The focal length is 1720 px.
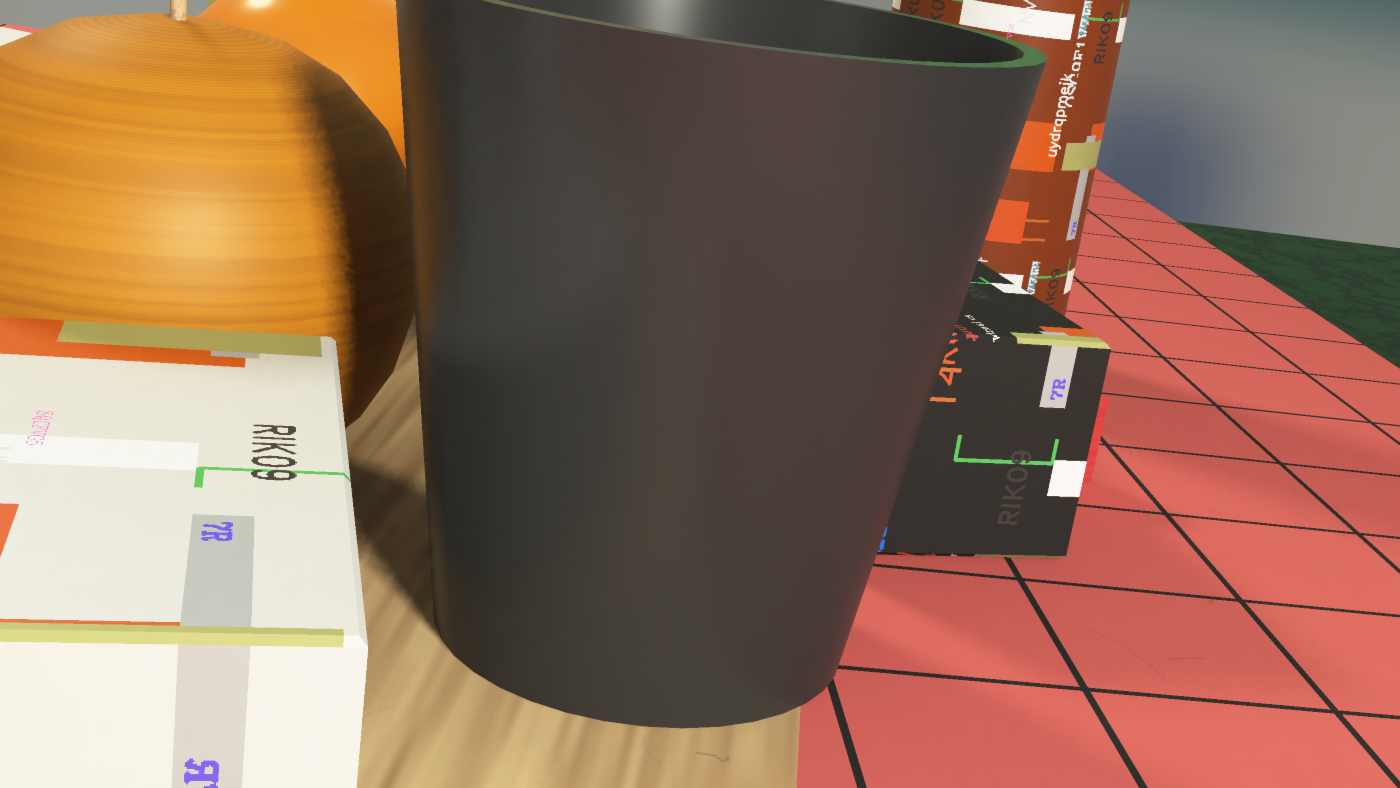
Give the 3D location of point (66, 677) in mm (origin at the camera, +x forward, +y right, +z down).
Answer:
(150, -55, 25)

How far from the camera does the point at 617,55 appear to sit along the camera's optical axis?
188 millimetres

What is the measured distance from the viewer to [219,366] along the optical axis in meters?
0.22

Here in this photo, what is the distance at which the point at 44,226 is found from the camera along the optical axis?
236mm

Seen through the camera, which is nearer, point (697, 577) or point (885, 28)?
point (697, 577)

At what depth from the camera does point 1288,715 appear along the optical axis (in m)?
0.26

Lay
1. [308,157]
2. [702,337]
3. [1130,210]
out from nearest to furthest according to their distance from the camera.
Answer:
[702,337] < [308,157] < [1130,210]

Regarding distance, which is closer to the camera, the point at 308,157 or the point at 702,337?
the point at 702,337

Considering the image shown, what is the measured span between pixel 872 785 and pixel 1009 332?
0.10 m

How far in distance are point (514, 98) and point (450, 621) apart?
0.253 feet

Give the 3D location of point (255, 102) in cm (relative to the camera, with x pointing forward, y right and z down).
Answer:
(24.8, -6.4, -4.2)

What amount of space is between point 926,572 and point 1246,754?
0.211ft

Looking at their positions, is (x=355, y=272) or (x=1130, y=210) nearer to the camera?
(x=355, y=272)

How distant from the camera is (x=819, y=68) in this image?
18.8cm

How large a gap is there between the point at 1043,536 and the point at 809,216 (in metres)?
0.12

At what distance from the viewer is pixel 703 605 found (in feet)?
0.71

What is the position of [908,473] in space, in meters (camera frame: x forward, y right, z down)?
(0.288, 0.035, 0.013)

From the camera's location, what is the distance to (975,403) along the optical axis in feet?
0.94

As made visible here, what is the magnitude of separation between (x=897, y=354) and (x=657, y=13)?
0.08 m

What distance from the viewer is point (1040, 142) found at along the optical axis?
38.3cm

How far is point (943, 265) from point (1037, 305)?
0.334ft

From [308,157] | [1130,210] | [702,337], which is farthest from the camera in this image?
[1130,210]

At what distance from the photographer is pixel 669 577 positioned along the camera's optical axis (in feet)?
0.71
